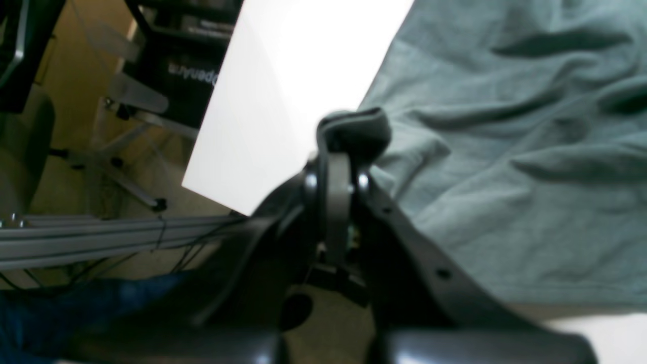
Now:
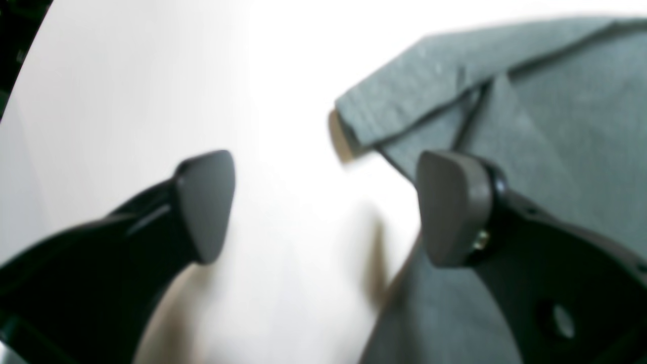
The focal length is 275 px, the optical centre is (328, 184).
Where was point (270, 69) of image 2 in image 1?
out of view
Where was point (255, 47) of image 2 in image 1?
out of view
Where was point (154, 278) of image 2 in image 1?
on the gripper
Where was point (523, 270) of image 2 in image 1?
on the gripper
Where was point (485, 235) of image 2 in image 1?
on the gripper
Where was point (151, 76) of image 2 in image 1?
out of view
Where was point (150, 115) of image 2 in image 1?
out of view
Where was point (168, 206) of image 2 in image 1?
on the gripper
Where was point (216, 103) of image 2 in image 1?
out of view
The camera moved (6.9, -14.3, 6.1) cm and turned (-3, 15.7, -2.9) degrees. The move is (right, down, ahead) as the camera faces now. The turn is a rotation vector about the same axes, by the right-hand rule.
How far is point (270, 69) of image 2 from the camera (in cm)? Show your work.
Same point in image 1: out of view, so can't triangulate
Depth ≈ 17.5 cm
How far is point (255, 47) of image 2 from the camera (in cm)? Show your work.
Same point in image 1: out of view, so can't triangulate
Depth ≈ 17.6 cm
